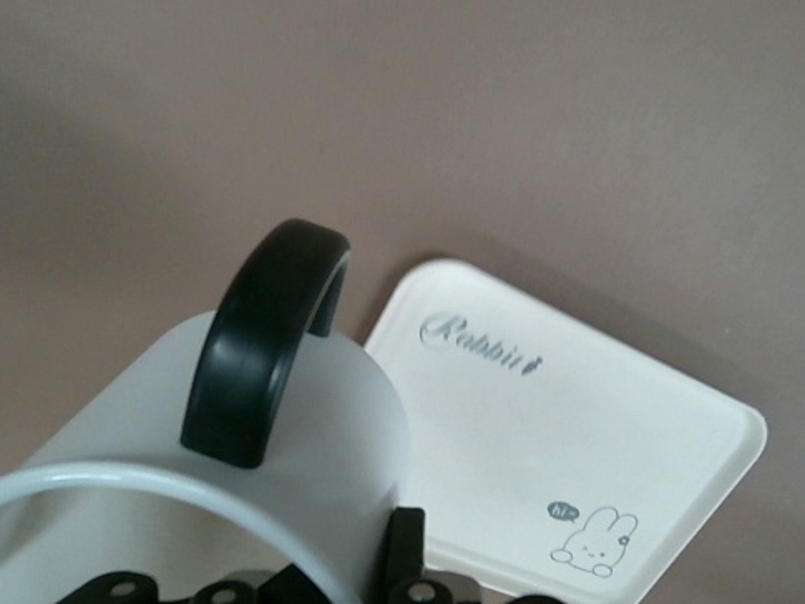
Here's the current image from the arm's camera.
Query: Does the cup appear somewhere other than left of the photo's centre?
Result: no
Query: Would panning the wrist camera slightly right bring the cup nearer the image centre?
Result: no
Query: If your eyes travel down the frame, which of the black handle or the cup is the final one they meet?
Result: the cup
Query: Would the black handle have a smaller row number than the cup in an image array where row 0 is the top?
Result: yes
